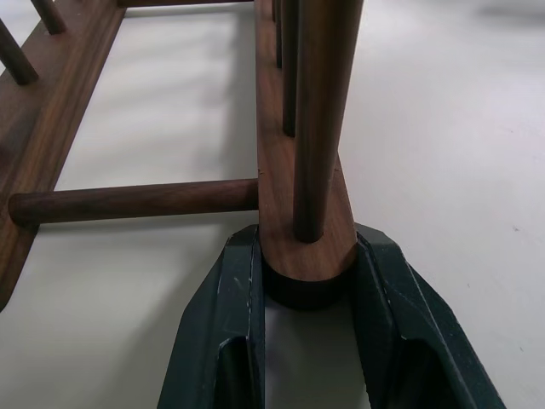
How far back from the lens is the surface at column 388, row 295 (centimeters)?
6.5
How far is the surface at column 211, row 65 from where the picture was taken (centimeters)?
16.9
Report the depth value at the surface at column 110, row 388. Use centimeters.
8.0
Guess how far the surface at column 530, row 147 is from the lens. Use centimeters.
13.2
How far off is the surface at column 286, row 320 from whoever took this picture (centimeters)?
8.9
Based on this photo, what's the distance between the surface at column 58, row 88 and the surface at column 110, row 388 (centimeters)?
11.6
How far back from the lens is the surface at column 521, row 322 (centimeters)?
9.1
